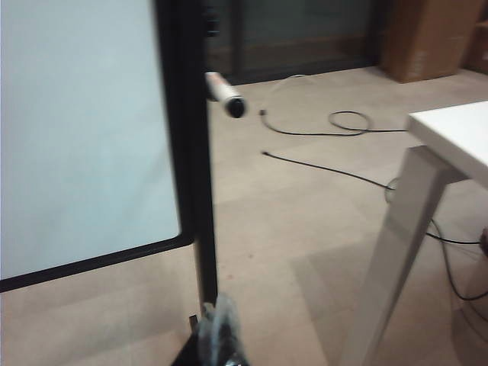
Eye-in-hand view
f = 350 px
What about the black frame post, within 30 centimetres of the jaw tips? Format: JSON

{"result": true}

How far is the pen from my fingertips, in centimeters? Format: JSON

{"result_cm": 19.9}

